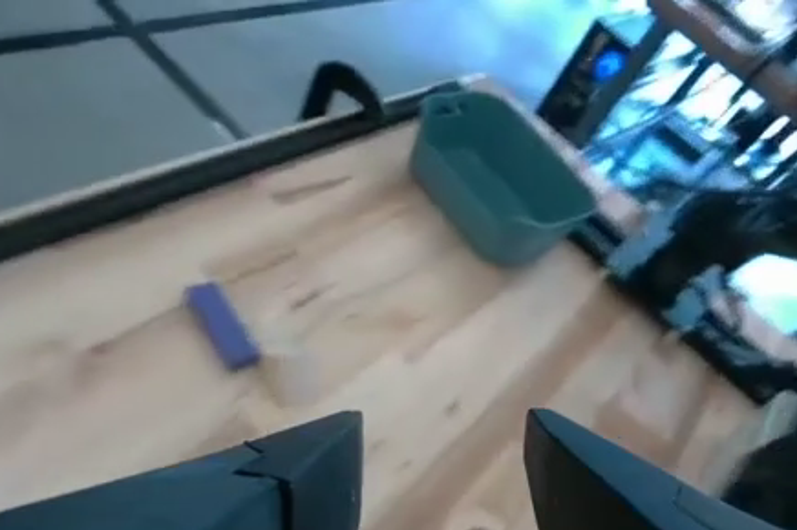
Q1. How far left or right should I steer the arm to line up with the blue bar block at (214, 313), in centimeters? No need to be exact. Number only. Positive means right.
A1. -15

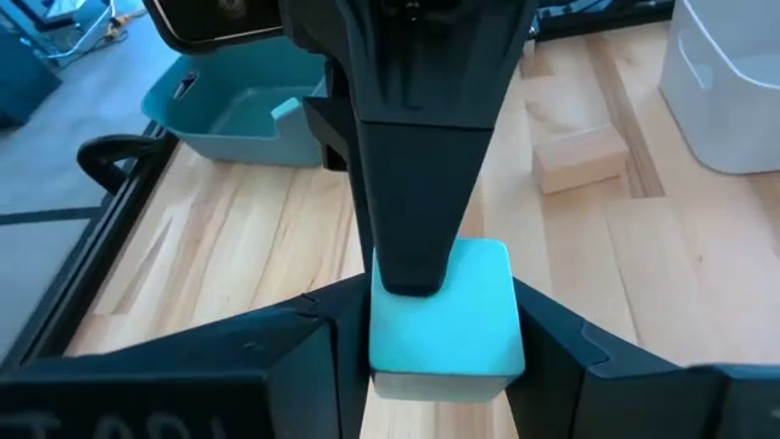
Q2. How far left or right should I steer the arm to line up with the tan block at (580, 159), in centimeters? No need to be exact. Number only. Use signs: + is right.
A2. +13

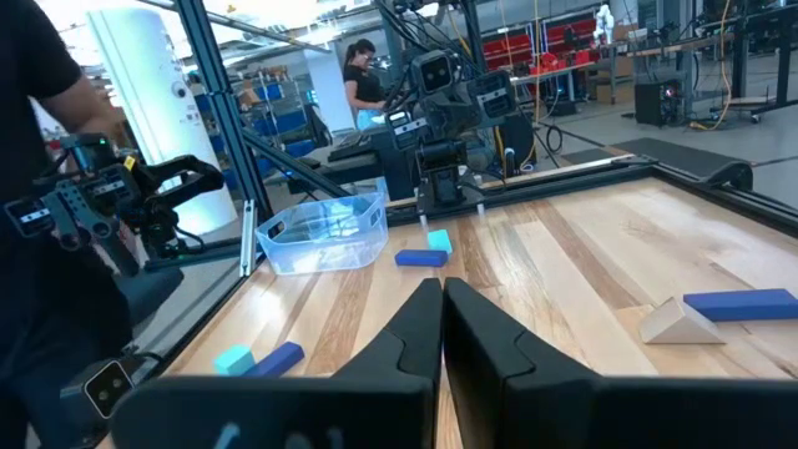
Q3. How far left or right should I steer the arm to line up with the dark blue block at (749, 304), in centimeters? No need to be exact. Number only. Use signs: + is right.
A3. +28

